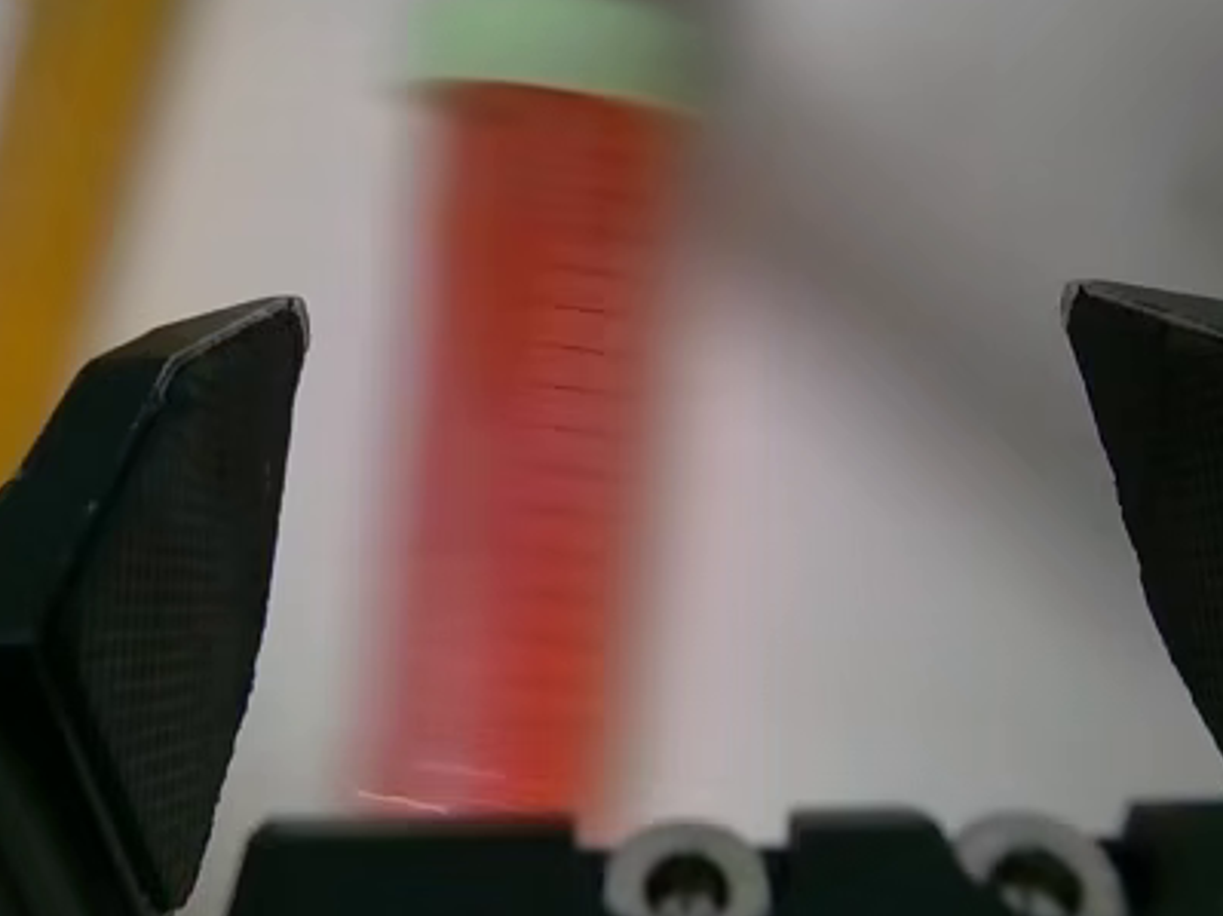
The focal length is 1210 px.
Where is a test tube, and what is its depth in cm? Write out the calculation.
Location: (559, 87)
Edges: (421, 394), (647, 410)
Apparent size = sqrt((647 - 421)^2 + (410 - 394)^2) = 227 px
True size: about 2.7 cm
Depth = focal length * true size / apparent size = 1210 * 2.7 / 227 = 14.4 cm
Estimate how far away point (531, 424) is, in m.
0.139
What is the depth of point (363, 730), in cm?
16.1
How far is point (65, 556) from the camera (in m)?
0.063
